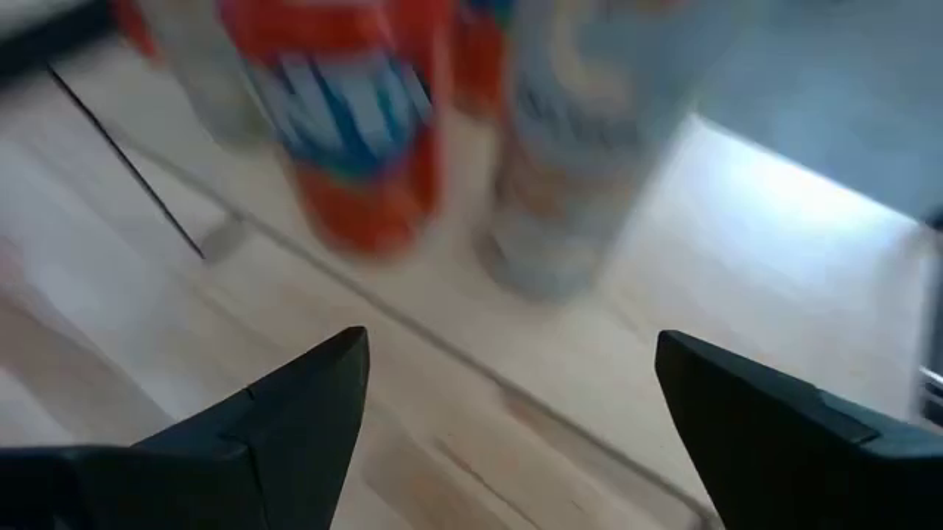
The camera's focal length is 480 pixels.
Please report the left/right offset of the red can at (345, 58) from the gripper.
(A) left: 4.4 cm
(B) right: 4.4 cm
(A)
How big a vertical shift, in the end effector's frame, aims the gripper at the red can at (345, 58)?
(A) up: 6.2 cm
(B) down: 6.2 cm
(A)
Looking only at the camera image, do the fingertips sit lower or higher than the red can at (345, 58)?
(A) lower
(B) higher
(A)
